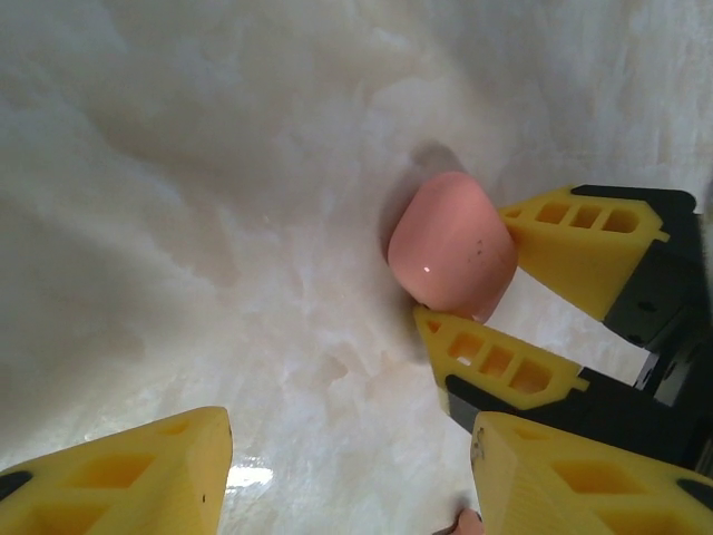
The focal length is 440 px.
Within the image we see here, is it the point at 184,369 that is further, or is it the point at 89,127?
the point at 184,369

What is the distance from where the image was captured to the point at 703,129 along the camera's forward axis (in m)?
0.362

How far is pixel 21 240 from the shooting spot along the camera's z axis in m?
0.088

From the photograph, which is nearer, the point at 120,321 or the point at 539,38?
the point at 120,321

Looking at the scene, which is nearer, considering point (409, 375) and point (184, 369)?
point (184, 369)

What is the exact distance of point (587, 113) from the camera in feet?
0.749

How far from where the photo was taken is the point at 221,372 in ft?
0.403

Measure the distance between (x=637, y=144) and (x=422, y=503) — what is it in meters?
0.254

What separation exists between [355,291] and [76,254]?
83 millimetres

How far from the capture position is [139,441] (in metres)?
0.075

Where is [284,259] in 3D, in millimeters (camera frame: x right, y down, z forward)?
(-19, -4, 129)

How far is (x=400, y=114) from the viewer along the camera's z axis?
0.146m

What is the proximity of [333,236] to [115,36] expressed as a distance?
7.5 cm

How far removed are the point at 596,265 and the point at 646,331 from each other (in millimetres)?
36

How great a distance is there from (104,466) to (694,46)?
0.417 metres

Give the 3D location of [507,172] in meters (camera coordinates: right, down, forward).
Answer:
(0.070, -0.044, 0.192)

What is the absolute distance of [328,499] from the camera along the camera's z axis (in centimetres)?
16.0

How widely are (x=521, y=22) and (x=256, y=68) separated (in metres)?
0.126

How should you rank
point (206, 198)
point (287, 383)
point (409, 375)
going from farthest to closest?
point (409, 375) → point (287, 383) → point (206, 198)

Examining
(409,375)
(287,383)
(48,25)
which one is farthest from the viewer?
(409,375)

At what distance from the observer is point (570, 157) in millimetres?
226

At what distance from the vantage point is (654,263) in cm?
13.5

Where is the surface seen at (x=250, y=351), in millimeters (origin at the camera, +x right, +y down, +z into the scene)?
(-29, 23, 127)
